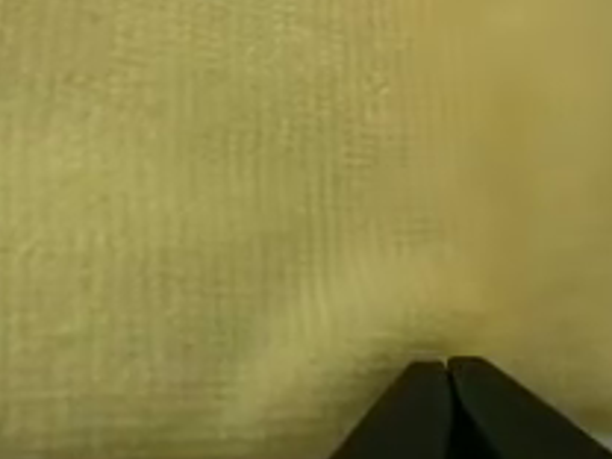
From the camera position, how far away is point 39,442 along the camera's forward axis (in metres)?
0.10

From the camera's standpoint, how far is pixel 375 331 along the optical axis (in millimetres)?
111

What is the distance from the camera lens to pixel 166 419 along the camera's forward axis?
10.3 cm

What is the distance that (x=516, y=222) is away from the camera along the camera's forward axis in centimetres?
12.3

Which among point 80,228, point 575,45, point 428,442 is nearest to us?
point 428,442

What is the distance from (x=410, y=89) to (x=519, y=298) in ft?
0.10

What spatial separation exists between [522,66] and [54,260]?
0.07m

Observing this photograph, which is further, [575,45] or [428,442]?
[575,45]

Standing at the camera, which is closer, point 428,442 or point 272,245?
point 428,442

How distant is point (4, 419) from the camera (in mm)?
96

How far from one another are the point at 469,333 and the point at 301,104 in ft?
0.12

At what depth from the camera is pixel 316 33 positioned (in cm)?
12.3

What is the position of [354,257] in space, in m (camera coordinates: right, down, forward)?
(0.006, 0.003, 0.115)

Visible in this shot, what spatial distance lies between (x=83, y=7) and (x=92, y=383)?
43mm

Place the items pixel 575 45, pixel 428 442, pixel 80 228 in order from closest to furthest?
1. pixel 428 442
2. pixel 80 228
3. pixel 575 45

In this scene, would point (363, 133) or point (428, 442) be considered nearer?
point (428, 442)

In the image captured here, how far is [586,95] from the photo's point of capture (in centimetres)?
13.1

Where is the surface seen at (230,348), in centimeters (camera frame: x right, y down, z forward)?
(-0.8, 1.3, 10.7)

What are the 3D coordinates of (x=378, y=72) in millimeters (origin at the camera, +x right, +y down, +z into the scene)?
(10, -20, 124)

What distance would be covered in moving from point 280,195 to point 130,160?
0.02 meters

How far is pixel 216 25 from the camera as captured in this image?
11.8 cm

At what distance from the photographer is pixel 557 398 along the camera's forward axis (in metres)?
0.12
